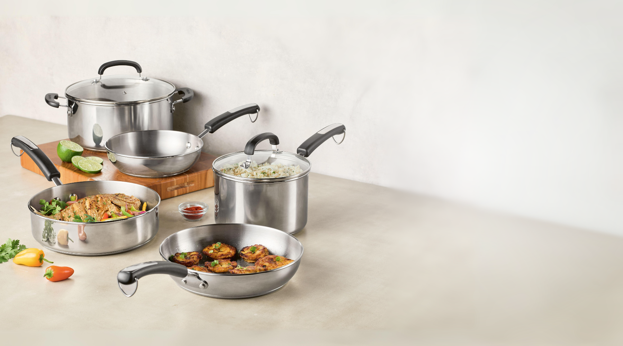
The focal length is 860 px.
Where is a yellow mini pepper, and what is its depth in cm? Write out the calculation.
Pixel: (30, 257)
Opposite edges: (13, 258), (53, 262)
Size in the image = sqrt((53 - 13)^2 + (262 - 258)^2) = 40 px
True size ≈ 7.1 cm
Distance from the camera = focal length * true size / size in the image = 860 * 7.1 / 40 = 152.7 cm
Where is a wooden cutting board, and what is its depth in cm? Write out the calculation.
Pixel: (111, 173)
Opposite edges: (21, 160), (212, 182)
Size in the image = sqrt((212 - 21)^2 + (182 - 160)^2) = 192 px
True size ≈ 42.9 cm
Distance from the camera = focal length * true size / size in the image = 860 * 42.9 / 192 = 192.2 cm
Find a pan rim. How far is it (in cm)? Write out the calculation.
Pixel: (236, 274)
Opposite edges: (158, 249), (303, 253)
Size in the image = sqrt((303 - 158)^2 + (253 - 249)^2) = 145 px
True size ≈ 24.1 cm
Distance from the camera = focal length * true size / size in the image = 860 * 24.1 / 145 = 142.9 cm
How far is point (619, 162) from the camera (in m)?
1.60
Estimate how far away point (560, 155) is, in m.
1.64
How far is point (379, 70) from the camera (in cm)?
187.2
